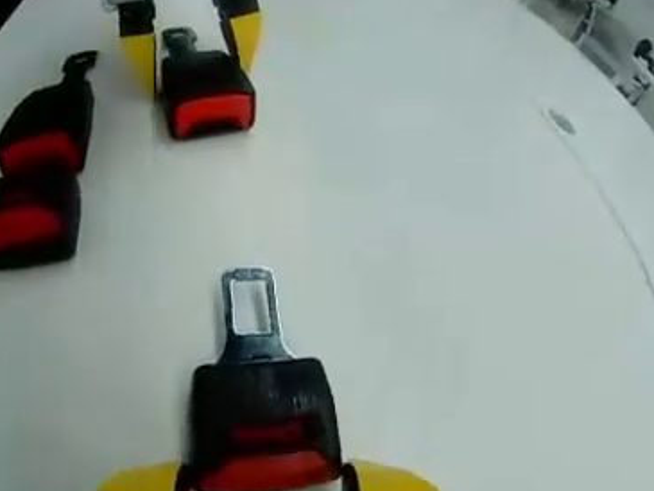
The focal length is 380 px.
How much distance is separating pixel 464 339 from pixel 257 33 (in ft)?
0.699

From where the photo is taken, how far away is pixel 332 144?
0.752 feet

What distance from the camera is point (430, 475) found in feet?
0.435

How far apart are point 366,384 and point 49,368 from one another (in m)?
0.132

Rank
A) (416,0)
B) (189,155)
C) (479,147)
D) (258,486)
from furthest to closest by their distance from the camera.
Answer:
(416,0) → (479,147) → (189,155) → (258,486)

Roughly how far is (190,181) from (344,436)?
143mm

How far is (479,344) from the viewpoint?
0.573ft

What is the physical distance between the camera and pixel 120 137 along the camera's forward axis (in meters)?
0.196

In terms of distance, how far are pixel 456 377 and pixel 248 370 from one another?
9.8cm

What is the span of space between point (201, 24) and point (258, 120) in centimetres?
17.0

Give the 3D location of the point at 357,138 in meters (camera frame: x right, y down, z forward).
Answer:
(0.021, -0.069, 0.239)

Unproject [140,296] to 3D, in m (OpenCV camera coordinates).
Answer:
(-0.078, 0.020, 0.145)

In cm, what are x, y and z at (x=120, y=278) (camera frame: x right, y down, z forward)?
(-8.8, 1.2, 14.7)

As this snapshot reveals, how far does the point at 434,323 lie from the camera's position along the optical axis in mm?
174

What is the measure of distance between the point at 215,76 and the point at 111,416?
0.601ft

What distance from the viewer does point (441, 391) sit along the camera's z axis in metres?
0.155

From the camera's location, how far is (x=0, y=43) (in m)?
0.258

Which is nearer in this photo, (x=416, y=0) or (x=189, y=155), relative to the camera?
(x=189, y=155)

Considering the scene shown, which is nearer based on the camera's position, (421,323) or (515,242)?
(421,323)

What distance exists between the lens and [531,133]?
0.330 metres

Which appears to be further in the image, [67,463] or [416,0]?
[416,0]

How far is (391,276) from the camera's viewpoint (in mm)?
183

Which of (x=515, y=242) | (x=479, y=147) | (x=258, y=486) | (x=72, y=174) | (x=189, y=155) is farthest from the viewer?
(x=479, y=147)
